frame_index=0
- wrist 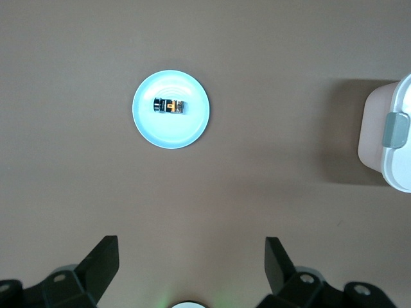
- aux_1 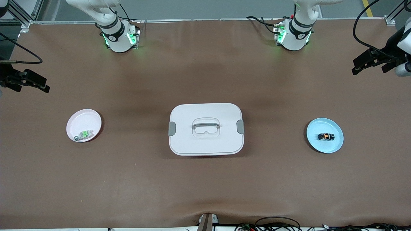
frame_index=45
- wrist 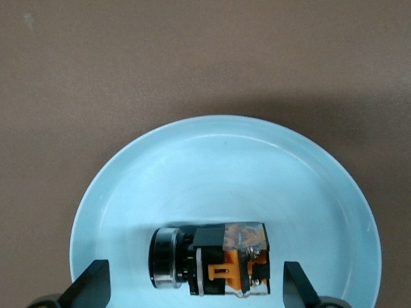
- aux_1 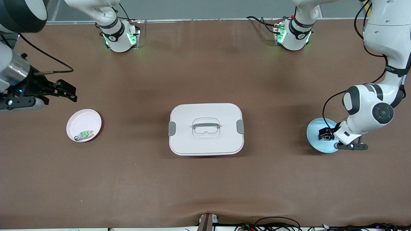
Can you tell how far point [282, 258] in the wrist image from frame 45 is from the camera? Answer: 182 millimetres.
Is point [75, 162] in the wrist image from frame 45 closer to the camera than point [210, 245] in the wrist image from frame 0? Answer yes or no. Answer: Yes.
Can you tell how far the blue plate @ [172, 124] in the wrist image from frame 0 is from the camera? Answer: 615 millimetres.
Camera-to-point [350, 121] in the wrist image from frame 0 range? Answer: 604 millimetres.
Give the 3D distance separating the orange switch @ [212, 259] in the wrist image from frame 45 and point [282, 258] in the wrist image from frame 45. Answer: 54 millimetres.
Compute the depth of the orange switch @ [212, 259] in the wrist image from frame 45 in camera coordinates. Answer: 155 millimetres.
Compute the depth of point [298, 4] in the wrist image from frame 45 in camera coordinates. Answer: 168 millimetres.
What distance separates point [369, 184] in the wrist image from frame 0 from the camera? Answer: 630 millimetres.
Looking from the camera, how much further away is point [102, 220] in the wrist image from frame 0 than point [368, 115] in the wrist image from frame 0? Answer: 106 millimetres.
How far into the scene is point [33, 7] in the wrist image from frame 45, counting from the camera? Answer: 182 millimetres.
